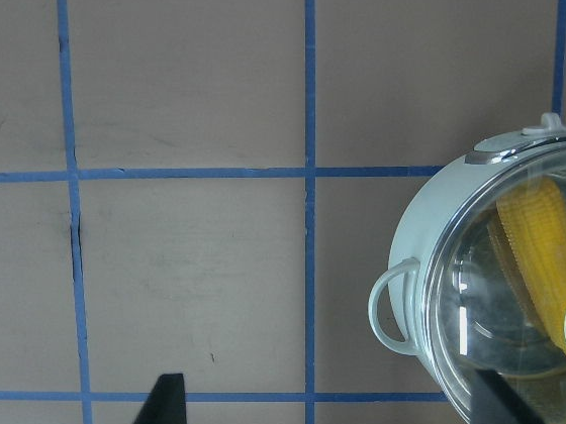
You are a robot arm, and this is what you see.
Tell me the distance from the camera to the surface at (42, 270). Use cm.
I'd estimate 49.0 cm.
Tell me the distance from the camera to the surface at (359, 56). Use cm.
I'd estimate 45.3 cm.
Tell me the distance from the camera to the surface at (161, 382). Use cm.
I'd estimate 14.0 cm.
